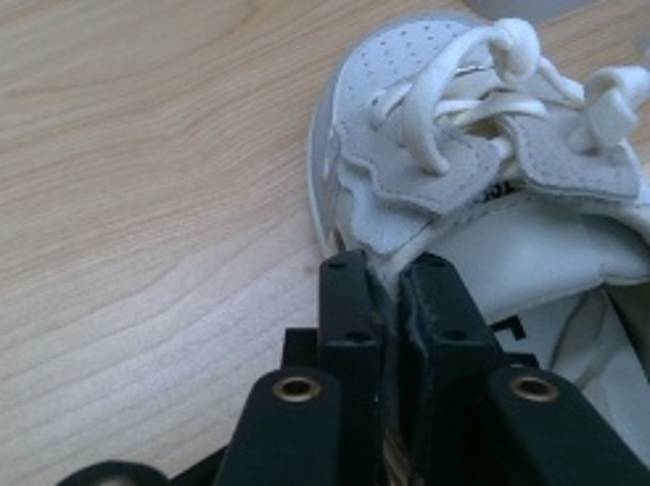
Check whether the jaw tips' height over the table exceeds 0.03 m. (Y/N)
Y
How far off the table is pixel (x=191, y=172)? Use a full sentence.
Relative to the table, the height of pixel (x=191, y=172) is 0.000 m.
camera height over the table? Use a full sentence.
The lens's height over the table is 0.157 m.
